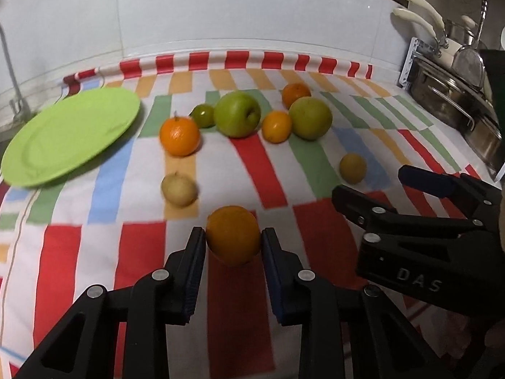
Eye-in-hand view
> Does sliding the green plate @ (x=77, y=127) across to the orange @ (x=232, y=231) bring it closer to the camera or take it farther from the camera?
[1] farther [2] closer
2
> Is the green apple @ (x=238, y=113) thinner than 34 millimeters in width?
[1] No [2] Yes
1
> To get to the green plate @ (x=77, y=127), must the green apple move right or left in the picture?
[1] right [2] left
2
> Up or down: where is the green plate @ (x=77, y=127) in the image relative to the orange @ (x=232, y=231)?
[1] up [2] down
1
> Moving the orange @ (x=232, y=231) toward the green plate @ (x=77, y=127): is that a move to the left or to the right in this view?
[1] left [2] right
1
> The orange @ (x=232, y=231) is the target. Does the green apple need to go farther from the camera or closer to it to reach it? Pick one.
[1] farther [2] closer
2
